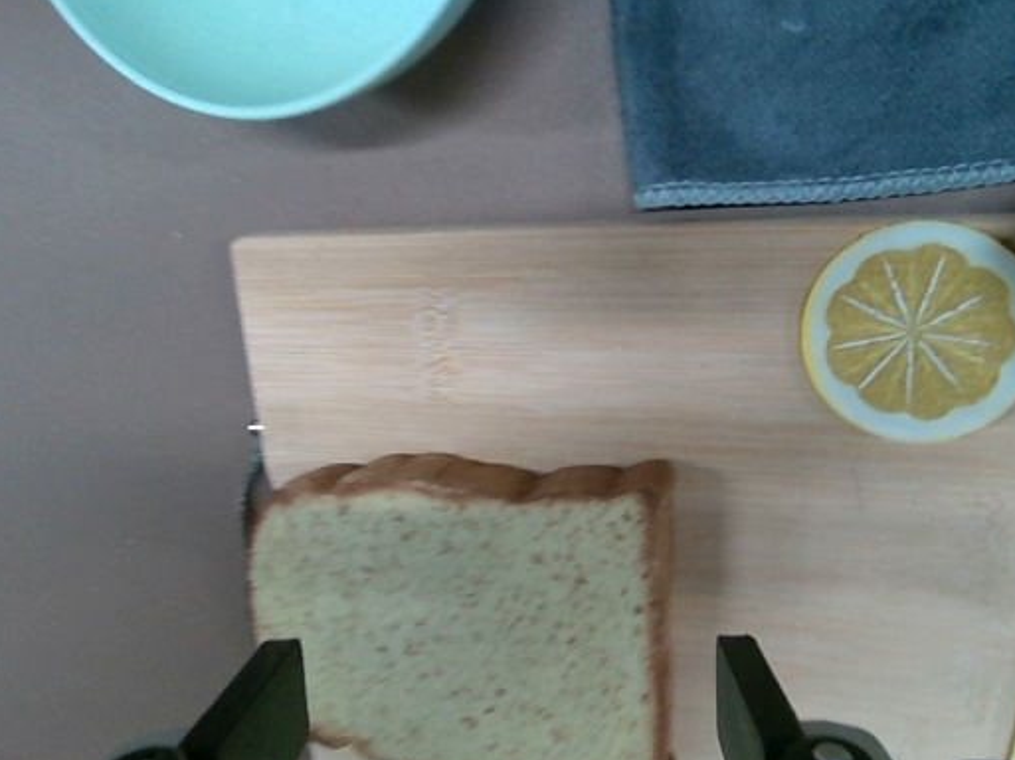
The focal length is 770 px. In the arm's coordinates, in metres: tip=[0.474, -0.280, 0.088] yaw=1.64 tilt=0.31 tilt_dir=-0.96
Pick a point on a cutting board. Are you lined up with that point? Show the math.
Cutting board: at (881, 565)
Where the gripper would land: (579, 524)
Gap right in the picture ≈ 0.085 m
Gap up in the picture ≈ -0.012 m
Picture right, in the arm's axes = (cos(yaw), sin(yaw)) = (cos(1.64), sin(1.64)) = (-0.069, 0.998)
Picture up, in the arm's axes = (-sin(yaw), cos(yaw)) = (-0.998, -0.069)
Move = gap right × picture right + gap up × picture up = 0.085 × (-0.069, 0.998) + (-0.012) × (-0.998, -0.069) = (0.006, 0.086) m
Target = tip + move = (0.474, -0.280) + (0.006, 0.086) = (0.480, -0.194) m
Distance to move = √(0.006² + 0.086²) = 0.086 m
Lined up (within 0.02 m)? 0.086 ≥ 0.02, so no
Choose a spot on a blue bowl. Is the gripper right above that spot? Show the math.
Blue bowl: at (248, 6)
Where the gripper would land: (579, 524)
Gap right in the picture ≈ -0.097 m
Gap up in the picture ≈ 0.145 m
Picture right, in the arm's axes = (cos(yaw), sin(yaw)) = (cos(1.64), sin(1.64)) = (-0.069, 0.998)
Picture up, in the arm's axes = (-sin(yaw), cos(yaw)) = (-0.998, -0.069)
Move = gap right × picture right + gap up × picture up = -0.097 × (-0.069, 0.998) + 0.145 × (-0.998, -0.069) = (-0.138, -0.107) m
Target = tip + move = (0.474, -0.280) + (-0.138, -0.107) = (0.336, -0.387) m
Distance to move = √((-0.138)² + (-0.107)²) = 0.175 m
Lined up (within 0.02 m)? 0.175 ≥ 0.02, so no
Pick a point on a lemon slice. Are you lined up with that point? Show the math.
Lemon slice: at (924, 313)
Where the gripper would land: (579, 524)
Gap right in the picture ≈ 0.089 m
Gap up in the picture ≈ 0.063 m
Picture right, in the arm's axes = (cos(yaw), sin(yaw)) = (cos(1.64), sin(1.64)) = (-0.069, 0.998)
Picture up, in the arm's axes = (-sin(yaw), cos(yaw)) = (-0.998, -0.069)
Move = gap right × picture right + gap up × picture up = 0.089 × (-0.069, 0.998) + 0.063 × (-0.998, -0.069) = (-0.069, 0.084) m
Target = tip + move = (0.474, -0.280) + (-0.069, 0.084) = (0.405, -0.196) m
Distance to move = √((-0.069)² + 0.084²) = 0.109 m
Lined up (within 0.02 m)? 0.109 ≥ 0.02, so no
